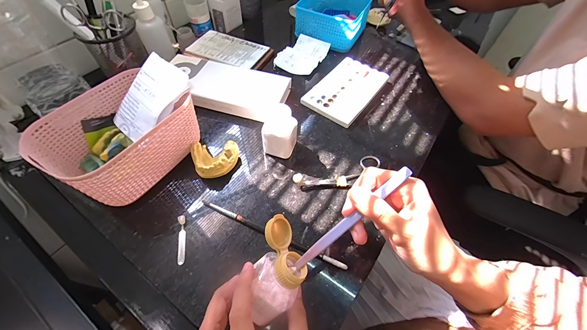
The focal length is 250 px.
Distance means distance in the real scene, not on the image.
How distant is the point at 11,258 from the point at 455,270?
54.4cm

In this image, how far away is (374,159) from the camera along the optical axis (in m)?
0.365

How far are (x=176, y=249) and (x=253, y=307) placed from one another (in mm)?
123

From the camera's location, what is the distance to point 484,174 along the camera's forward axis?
61.9cm

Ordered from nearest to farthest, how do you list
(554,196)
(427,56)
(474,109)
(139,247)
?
1. (139,247)
2. (474,109)
3. (427,56)
4. (554,196)

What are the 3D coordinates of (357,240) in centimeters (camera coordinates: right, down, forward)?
(5.7, 6.7, 21.9)

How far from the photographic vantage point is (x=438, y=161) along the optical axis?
66.2 cm

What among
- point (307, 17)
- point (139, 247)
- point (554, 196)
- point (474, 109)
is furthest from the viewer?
point (554, 196)

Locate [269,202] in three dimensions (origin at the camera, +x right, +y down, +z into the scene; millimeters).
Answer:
(-32, 49, 322)

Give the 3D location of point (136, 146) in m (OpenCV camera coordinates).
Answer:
(-0.171, -0.020, 0.269)

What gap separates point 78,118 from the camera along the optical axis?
0.314m

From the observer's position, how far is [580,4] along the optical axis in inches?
17.43

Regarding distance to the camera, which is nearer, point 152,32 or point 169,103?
point 169,103

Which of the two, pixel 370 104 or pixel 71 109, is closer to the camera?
pixel 71 109

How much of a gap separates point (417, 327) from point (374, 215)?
0.345 metres

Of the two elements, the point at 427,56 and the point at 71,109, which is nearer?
the point at 71,109

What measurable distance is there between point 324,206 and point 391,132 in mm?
176

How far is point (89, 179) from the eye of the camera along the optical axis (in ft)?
0.807

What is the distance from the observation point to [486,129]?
1.294ft

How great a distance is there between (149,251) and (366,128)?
0.347 meters

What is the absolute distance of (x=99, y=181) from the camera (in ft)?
0.829

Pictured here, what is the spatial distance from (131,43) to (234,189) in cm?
32.0

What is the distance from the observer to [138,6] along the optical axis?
41.7 centimetres
